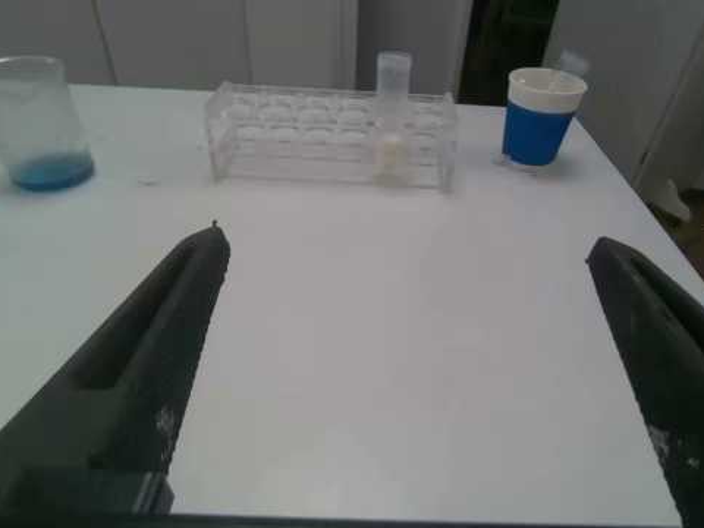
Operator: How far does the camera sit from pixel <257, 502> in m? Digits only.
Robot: 0.240
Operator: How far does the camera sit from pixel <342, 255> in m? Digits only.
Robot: 0.391
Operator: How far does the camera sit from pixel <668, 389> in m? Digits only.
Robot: 0.085
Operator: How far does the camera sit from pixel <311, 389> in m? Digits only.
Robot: 0.292
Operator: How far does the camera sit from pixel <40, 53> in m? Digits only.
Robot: 1.319
